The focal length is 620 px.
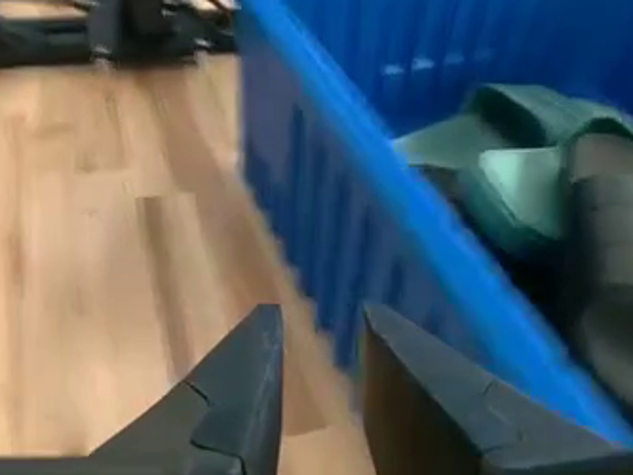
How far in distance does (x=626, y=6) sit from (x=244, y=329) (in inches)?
25.49

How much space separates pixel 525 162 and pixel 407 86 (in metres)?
0.199

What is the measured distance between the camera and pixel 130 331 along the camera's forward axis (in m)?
0.420

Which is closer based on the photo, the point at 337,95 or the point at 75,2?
the point at 337,95

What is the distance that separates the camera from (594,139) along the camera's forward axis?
42.5cm

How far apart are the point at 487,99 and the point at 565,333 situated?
333 millimetres

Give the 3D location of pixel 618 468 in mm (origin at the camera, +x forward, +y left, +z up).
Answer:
(42, -19, -15)

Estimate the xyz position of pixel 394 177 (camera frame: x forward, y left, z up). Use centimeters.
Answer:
(24.5, -3.0, 2.4)

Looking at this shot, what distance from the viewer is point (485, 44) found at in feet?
1.938

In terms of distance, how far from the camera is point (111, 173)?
0.529 metres

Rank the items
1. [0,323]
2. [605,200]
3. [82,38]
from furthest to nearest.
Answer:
[82,38]
[0,323]
[605,200]

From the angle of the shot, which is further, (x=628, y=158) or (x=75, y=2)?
(x=75, y=2)

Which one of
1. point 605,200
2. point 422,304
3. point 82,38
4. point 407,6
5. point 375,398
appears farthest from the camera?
point 82,38

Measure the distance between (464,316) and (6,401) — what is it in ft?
0.990

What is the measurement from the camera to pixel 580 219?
33.4 cm

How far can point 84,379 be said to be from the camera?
39.0 cm

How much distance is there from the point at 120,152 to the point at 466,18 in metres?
0.335

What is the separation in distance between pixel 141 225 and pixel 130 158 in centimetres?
8.6

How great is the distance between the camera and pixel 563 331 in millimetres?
290

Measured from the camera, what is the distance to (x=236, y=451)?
0.192 ft

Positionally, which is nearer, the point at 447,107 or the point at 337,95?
the point at 337,95

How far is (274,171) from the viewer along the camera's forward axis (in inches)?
17.44

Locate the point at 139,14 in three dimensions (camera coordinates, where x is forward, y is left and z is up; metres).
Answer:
(0.624, 0.185, 0.233)
